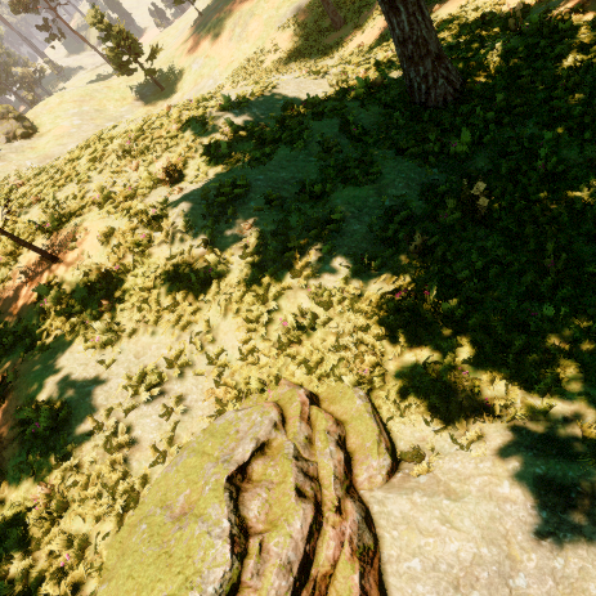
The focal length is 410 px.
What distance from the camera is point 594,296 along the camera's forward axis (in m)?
6.19

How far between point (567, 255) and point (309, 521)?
5743 mm

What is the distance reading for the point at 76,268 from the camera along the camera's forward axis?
9.87 meters

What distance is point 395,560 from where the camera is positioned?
4.75 m

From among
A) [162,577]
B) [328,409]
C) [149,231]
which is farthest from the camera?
[149,231]

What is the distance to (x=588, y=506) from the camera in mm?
4883

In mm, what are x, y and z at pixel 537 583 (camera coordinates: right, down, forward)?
(2663, 3168, 4768)

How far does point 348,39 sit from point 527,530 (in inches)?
1166

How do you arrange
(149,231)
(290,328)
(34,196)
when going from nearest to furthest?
(290,328) → (149,231) → (34,196)

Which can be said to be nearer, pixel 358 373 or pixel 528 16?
pixel 358 373

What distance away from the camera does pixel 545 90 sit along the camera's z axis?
926 centimetres

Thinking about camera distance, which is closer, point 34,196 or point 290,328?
point 290,328

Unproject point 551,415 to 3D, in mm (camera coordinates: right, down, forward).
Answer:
(3355, 1536, 5580)

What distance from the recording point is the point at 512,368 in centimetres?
598

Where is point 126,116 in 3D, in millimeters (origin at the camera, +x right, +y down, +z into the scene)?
(-16689, -17761, 39174)

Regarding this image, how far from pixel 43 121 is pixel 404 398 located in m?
45.9

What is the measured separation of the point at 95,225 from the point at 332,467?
28.1 ft

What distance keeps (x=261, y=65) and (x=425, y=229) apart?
30595 millimetres

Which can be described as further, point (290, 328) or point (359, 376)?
point (290, 328)

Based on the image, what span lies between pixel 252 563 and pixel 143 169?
10.7 m

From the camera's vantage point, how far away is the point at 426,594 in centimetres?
466

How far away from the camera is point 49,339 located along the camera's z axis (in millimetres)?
8935

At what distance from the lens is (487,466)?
5209mm
